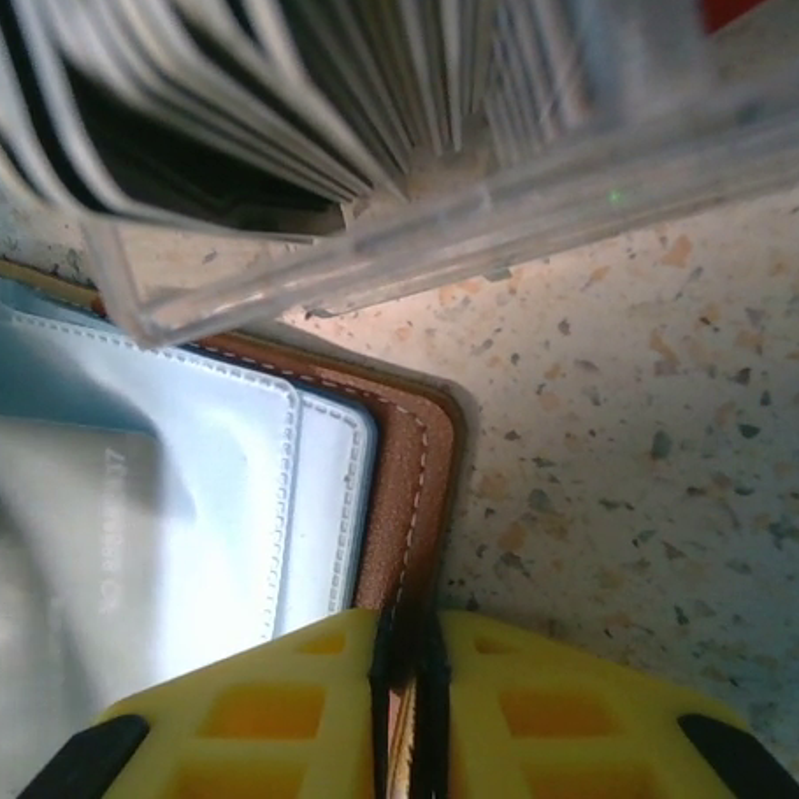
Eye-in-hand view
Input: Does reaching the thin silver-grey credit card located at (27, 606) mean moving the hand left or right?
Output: left
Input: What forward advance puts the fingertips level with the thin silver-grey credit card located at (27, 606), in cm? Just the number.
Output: 1.3
